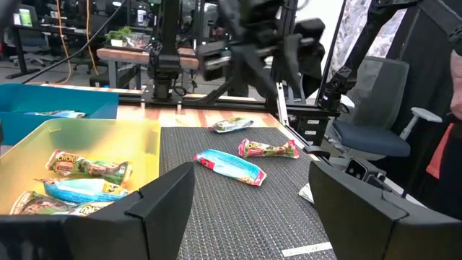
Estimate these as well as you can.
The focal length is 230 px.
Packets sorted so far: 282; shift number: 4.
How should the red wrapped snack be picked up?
Grip it gently around the middle so the wrapper and its contents aren't crushed.
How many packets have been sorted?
So far, 282 packets have been sorted.
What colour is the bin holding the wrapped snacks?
The bin holding the wrapped snacks is yellow.
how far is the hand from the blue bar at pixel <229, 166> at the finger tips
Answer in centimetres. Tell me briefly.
Measured from the fingertips, the blue bar at pixel <229, 166> is 31.8 cm away.
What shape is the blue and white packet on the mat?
It is a flat, elongated rectangle.
